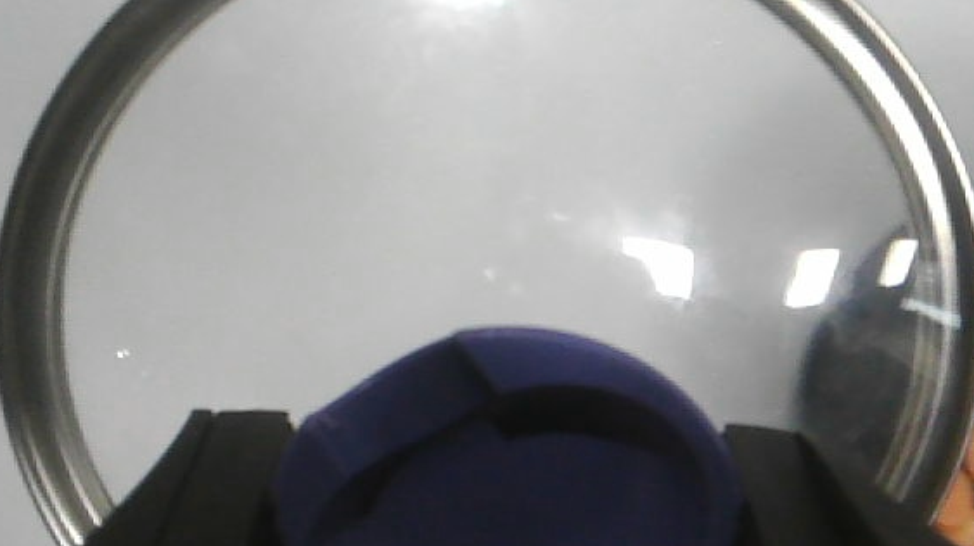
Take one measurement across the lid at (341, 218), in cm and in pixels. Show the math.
True span ≈ 17.9 cm
Edges: (3, 233), (968, 193)
Span in pixels = √((968 − 3)² + (233 − 193)²) = 966 px
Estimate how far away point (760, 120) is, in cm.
30.9
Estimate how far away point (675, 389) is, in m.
0.10
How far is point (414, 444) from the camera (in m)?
0.10
